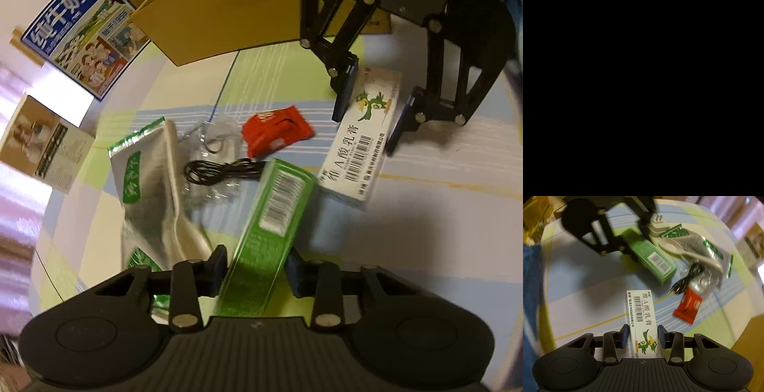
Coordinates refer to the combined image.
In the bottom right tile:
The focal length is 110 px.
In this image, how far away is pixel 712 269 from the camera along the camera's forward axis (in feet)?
0.616

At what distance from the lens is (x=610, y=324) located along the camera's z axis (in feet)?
0.529

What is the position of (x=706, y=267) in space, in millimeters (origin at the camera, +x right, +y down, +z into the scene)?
(125, -65, 190)

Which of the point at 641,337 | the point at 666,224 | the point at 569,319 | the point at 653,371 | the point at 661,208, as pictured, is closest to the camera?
the point at 653,371

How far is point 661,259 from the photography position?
15.1cm

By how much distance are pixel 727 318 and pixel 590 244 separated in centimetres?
28.8

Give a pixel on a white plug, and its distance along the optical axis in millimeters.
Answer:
(657,224), 230 millimeters

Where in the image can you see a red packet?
(688, 307)

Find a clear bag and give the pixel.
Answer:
[700,282]

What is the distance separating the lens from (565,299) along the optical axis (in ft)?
0.526

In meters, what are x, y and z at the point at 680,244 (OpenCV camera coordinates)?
(0.080, -0.120, 0.213)

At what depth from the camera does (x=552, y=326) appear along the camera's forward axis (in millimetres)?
142

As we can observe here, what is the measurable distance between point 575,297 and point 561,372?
0.151 m

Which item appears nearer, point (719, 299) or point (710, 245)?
point (710, 245)

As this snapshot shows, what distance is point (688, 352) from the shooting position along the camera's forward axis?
0.163 meters

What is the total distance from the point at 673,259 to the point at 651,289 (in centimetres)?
9.3

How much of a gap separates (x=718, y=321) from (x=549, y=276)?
0.359m

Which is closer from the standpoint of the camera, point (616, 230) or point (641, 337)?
point (641, 337)

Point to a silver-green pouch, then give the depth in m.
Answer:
(706, 247), 0.183 m

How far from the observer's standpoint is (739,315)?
0.210m

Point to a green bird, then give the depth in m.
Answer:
(644, 342), 0.126 m

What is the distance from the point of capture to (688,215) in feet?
1.078
